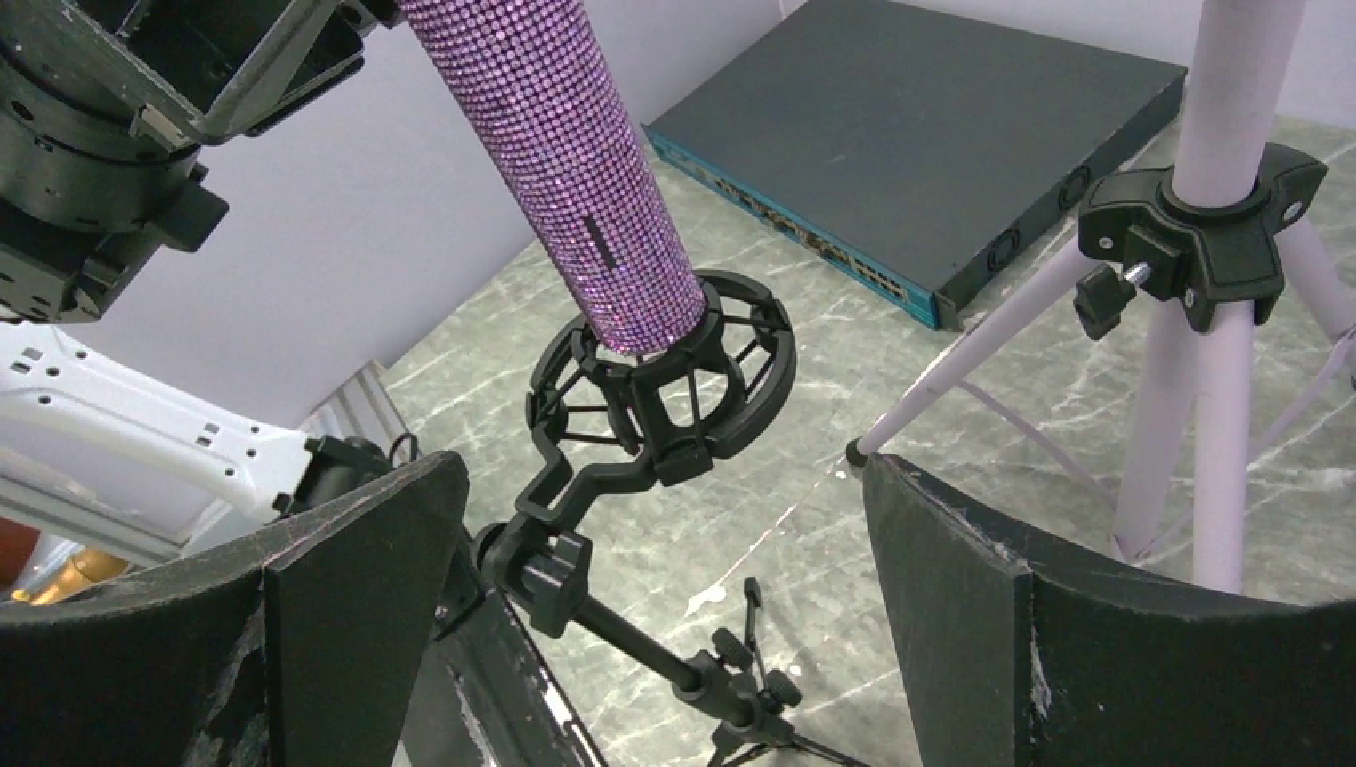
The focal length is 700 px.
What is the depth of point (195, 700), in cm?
6.9
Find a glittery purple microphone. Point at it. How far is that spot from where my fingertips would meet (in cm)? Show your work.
Where the fingertips would meet: at (663, 467), depth ≈ 14.9 cm
Glittery purple microphone: at (515, 51), depth ≈ 15.7 cm
Forward = object depth - fingertip depth = 15.7 - 14.9 = 0.8 cm
Right of the fingertips ≈ -3.4 cm
Down from the fingertips ≈ -9.3 cm
Straight-line distance = √(forward² + right² + down²) = √(0.8² + (-3.4)² + (-9.3)²) = 9.9 cm
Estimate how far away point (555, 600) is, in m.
0.190
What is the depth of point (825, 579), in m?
0.475
